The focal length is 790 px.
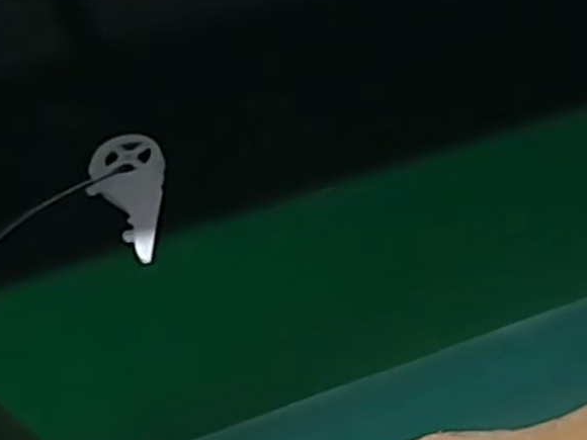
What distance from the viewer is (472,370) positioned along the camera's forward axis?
39.6cm

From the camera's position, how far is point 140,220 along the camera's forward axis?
505 mm

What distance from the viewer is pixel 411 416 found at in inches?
15.82

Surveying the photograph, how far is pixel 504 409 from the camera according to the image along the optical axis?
1.266 ft

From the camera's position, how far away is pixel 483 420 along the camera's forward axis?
1.274 ft

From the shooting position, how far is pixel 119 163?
1.714 ft

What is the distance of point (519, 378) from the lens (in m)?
0.388

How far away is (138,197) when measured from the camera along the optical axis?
51.3 cm
